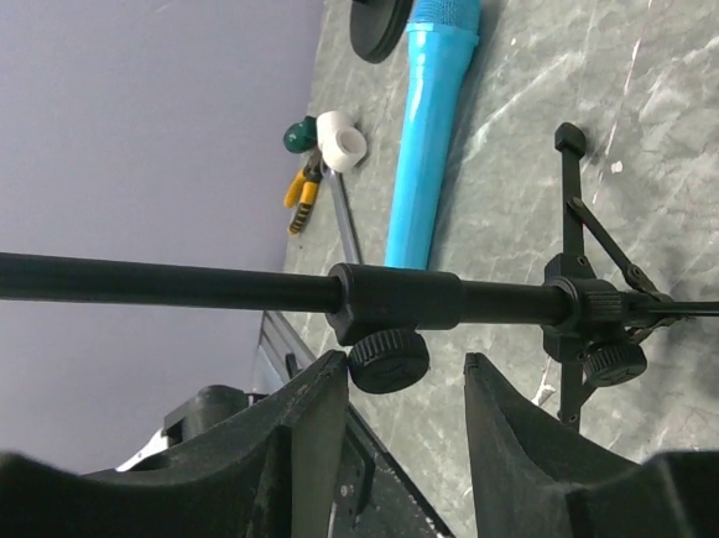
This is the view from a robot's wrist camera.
Given the fingertips' 30 centimetres straight-line range, does the black round-based stand at pixel (383,27) lie out of range? Yes or no? -> yes
Where the black round-based stand at pixel (383,27) currently is, that's where the microphone at pixel (423,157) should go; what's the move in the camera's left/right, up/down and forward/back directions? -> 3.6 centimetres left, 14.0 centimetres up and 9.7 centimetres forward
